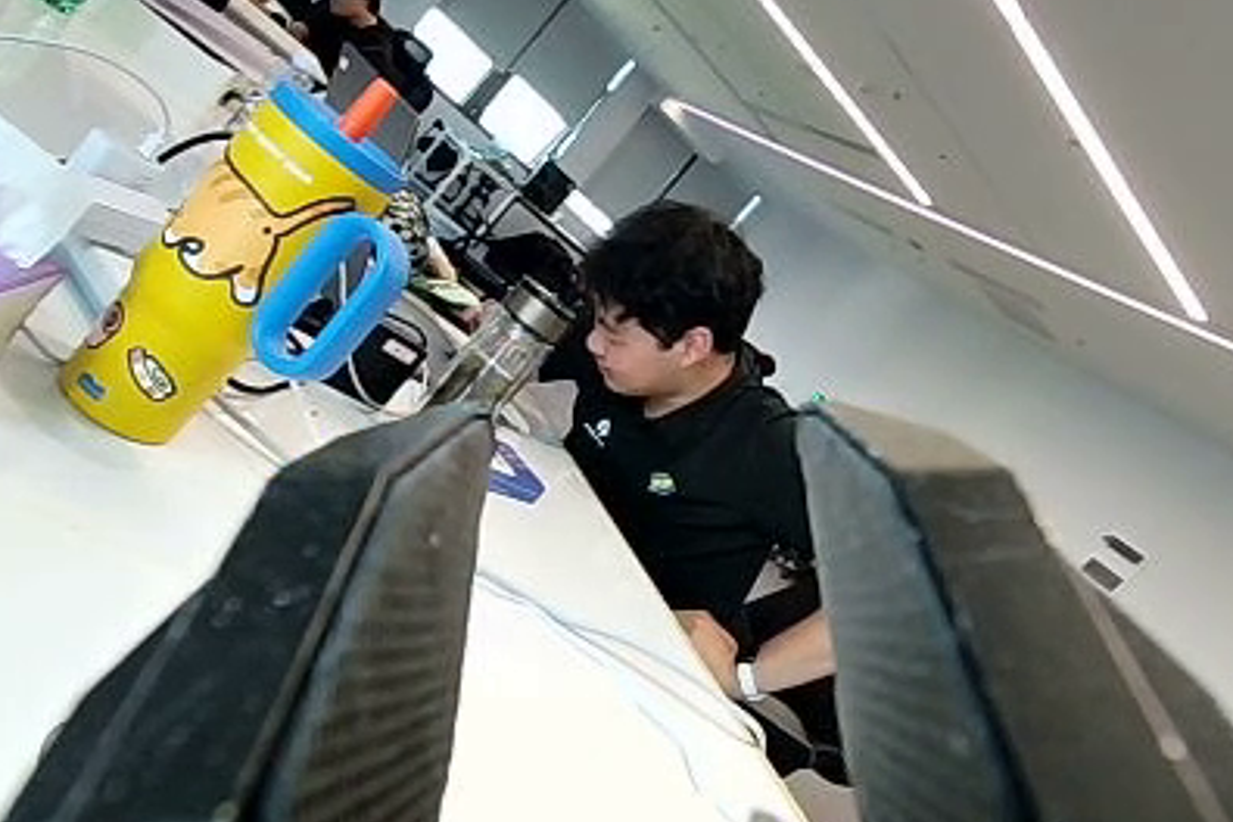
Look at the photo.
### With pixel x increasing to the right, is the yellow cup's x-coordinate minus the image centre's x positive or negative?
negative

### Suppose I mirror this picture across its vertical axis. Would the yellow cup then appear on the right or left?
right

